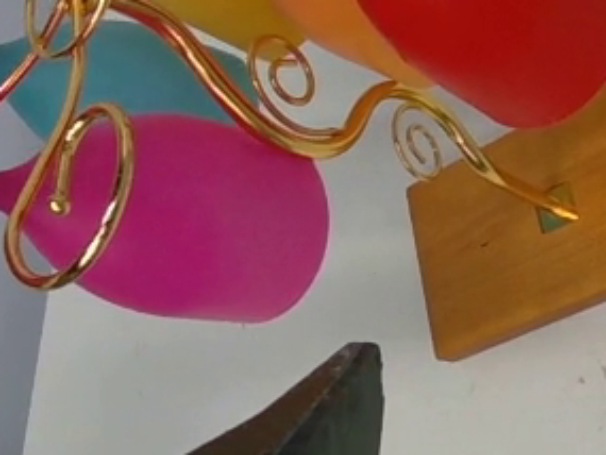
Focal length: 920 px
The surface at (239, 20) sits 0.41 metres from the camera.
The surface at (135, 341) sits 0.83 metres from the camera.
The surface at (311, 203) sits 0.37 metres from the camera.
